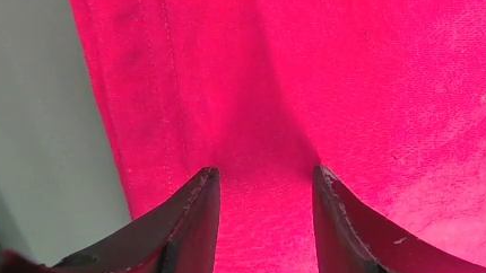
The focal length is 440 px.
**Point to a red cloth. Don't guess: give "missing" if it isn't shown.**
x=369, y=19

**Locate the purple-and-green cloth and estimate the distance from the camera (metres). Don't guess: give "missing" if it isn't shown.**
missing

